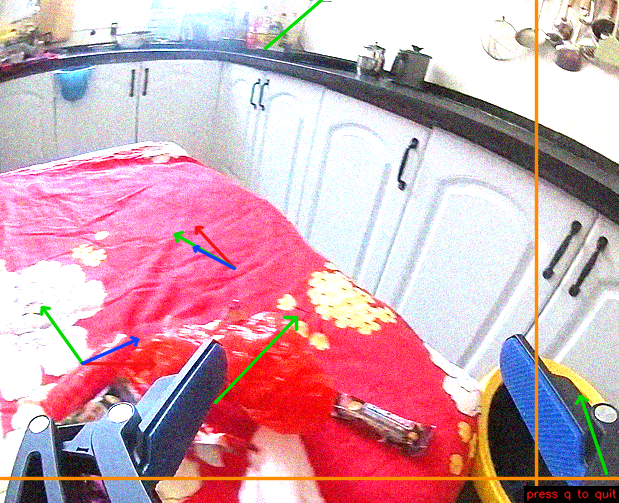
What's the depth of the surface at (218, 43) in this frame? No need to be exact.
The camera sees the surface at (218, 43) at a depth of 159 cm.
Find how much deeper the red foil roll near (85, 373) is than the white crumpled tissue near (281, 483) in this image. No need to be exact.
Along the depth axis, the red foil roll near (85, 373) lies beyond the white crumpled tissue near (281, 483) by 3 cm.
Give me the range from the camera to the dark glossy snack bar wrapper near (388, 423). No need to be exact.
In camera coordinates, the dark glossy snack bar wrapper near (388, 423) has a depth of 21 cm.
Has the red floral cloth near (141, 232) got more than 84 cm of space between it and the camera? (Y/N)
N
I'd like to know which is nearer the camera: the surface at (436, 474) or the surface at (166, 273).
Measured from the camera, the closer of the surface at (436, 474) and the surface at (166, 273) is the surface at (436, 474).
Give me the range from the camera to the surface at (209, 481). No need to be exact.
Measured from the camera, the surface at (209, 481) is 17 cm away.
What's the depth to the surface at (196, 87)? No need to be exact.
The distance from the camera to the surface at (196, 87) comes out to 143 cm.
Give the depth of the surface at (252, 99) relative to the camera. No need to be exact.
Looking through the camera, the surface at (252, 99) is about 125 cm away.
